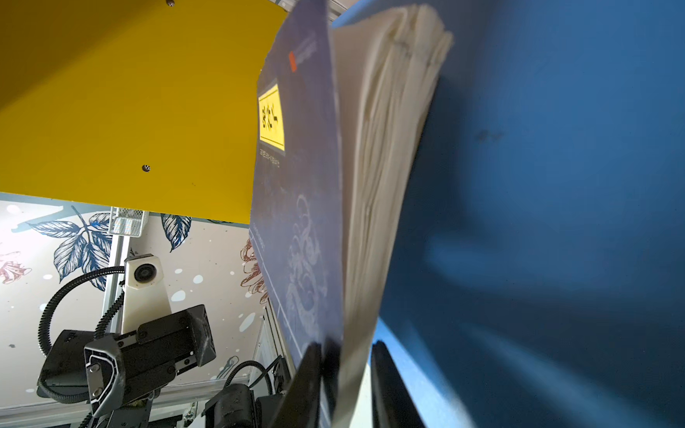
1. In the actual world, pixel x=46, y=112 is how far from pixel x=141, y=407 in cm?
34.6
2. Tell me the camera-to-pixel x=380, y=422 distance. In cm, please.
6.9
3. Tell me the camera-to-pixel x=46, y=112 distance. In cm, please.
19.5
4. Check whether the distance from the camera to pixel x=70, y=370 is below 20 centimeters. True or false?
False.
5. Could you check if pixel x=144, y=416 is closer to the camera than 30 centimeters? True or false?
False.
